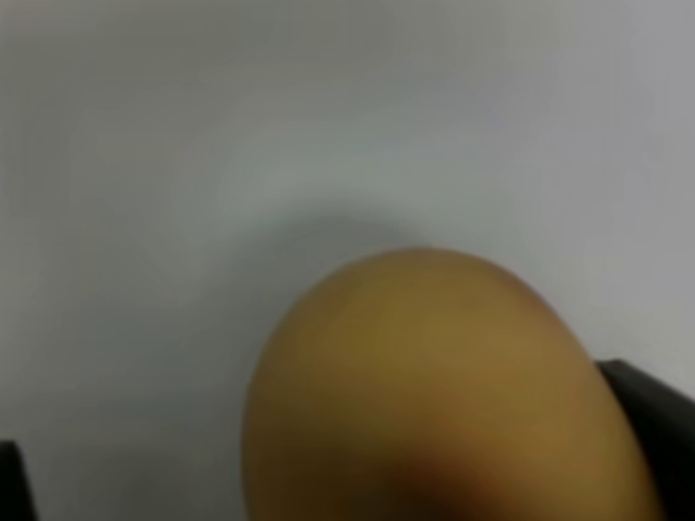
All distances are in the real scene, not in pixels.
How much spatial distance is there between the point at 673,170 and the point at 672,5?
34 millimetres

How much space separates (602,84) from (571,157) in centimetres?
1.6

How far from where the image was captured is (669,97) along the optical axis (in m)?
0.157

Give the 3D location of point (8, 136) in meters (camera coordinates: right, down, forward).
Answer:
(-0.069, -0.025, 0.163)

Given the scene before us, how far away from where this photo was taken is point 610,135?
0.509 feet

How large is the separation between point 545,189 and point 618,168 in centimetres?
1.5

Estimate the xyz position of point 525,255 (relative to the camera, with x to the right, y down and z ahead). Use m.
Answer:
(0.035, -0.001, 0.154)

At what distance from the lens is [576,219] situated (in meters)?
0.153

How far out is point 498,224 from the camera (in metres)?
0.155

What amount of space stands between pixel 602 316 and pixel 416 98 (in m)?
0.056

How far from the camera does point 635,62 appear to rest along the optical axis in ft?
0.519

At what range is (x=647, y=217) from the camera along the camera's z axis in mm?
153

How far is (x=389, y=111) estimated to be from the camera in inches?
6.22

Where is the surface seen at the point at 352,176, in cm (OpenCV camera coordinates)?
(0.1, -1.7, 15.8)

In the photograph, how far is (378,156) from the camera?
0.157 meters

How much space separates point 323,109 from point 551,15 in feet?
0.162

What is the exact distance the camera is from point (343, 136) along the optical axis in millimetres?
158
